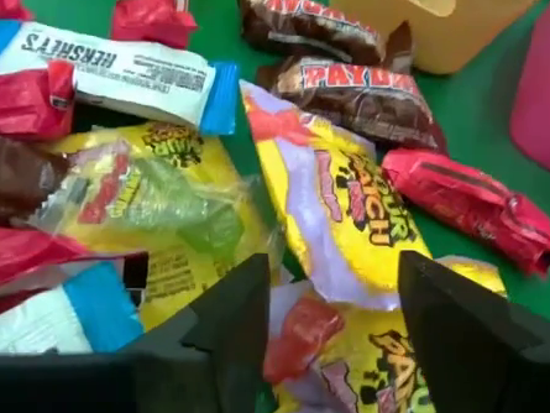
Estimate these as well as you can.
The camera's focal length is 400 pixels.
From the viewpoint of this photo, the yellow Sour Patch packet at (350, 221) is 0.127 m away.
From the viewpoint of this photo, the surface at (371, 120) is 0.173 m away.
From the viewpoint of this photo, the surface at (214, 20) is 0.206 m away.
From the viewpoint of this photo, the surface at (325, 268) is 0.107 m away.
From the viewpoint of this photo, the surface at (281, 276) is 0.137 m away.
